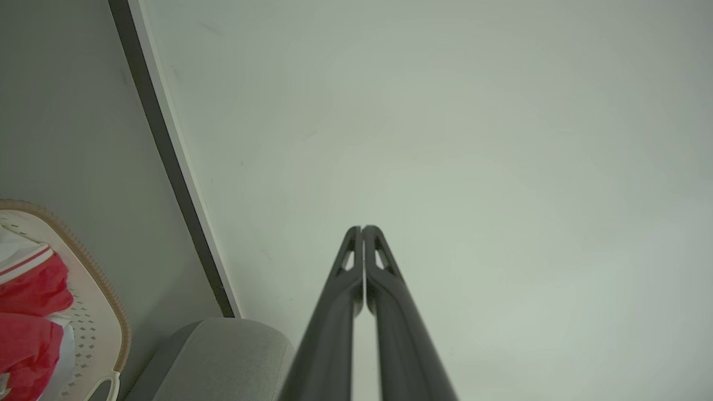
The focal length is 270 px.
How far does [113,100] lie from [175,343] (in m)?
0.538

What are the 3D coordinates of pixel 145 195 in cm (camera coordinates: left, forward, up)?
(49.0, 61.3, 3.7)

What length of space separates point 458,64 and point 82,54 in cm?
69.6

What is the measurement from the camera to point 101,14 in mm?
477

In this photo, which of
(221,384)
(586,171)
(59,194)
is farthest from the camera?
(586,171)

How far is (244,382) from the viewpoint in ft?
1.762

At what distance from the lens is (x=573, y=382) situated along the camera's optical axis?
110.6cm

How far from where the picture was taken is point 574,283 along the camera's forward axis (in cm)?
81.4

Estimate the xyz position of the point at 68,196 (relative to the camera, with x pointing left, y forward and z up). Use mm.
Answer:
(496, 442, 26)

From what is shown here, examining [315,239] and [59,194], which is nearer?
[59,194]

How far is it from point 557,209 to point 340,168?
0.566 m

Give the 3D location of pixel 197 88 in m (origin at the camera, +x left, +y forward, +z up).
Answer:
(0.345, 0.575, 0.265)

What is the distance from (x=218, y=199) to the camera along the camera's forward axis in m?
0.718

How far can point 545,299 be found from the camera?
33.76 inches

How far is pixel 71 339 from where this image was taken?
1.252ft

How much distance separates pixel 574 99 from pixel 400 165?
384 millimetres

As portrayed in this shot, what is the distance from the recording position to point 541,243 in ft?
2.446

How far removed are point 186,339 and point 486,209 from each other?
793mm

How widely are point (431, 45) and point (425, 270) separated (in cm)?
58.5

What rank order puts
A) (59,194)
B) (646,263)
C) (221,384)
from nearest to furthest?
(59,194) → (221,384) → (646,263)

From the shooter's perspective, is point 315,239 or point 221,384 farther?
point 315,239

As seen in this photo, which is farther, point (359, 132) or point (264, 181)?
point (264, 181)

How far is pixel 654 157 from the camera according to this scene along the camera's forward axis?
23.63 inches
